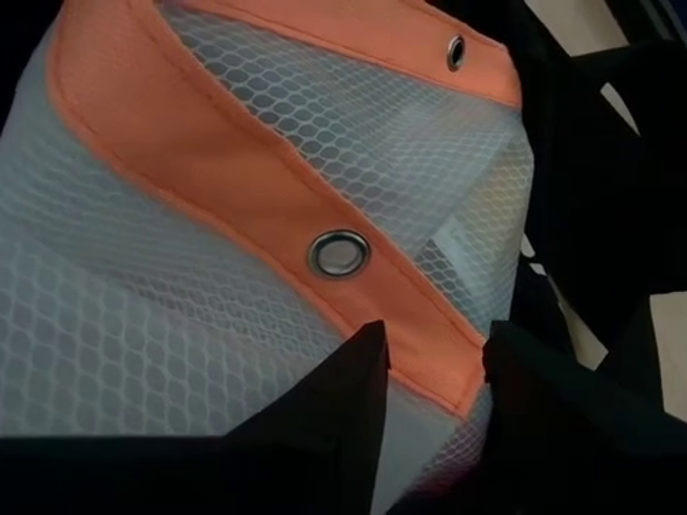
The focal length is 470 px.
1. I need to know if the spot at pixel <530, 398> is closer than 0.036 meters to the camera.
No.
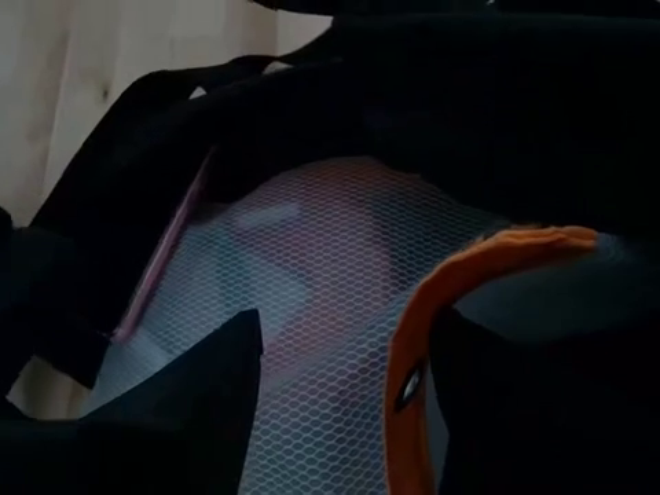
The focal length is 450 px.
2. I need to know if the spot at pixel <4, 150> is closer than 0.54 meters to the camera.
Yes.
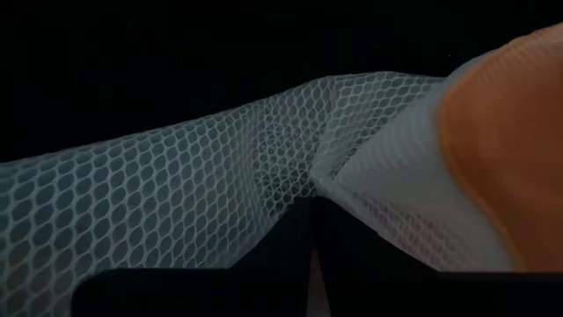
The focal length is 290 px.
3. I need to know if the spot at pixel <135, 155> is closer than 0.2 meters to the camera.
Yes.
